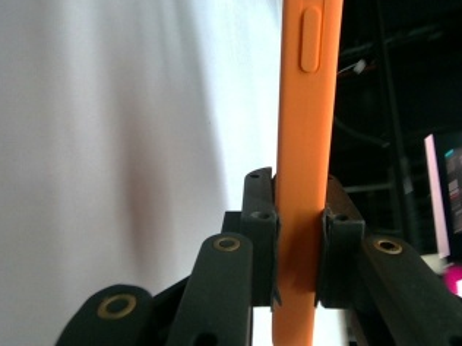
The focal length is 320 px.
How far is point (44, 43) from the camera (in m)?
0.113
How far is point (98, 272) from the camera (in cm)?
12.1
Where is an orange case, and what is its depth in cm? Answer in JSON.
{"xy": [312, 12], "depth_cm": 6.7}
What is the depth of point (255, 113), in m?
0.273
